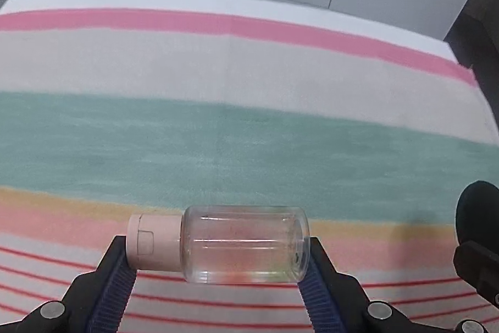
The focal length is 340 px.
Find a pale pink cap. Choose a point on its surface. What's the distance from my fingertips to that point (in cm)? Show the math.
Where the fingertips would meet: at (212, 246), depth ≈ 13.1 cm
Pale pink cap: at (153, 244), depth ≈ 10.7 cm
Ahead = object depth - fingertip depth = 10.7 - 13.1 = -2.4 cm
Right of the fingertips ≈ -1.9 cm
Down from the fingertips ≈ -0.7 cm
Distance = √(ahead² + right² + down²) = √((-2.4)² + (-1.9)² + (-0.7)²) = 3.1 cm
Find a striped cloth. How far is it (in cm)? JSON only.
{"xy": [83, 110], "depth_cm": 24.2}
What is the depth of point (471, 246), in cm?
11.8
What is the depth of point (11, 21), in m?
0.297
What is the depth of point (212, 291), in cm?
18.4
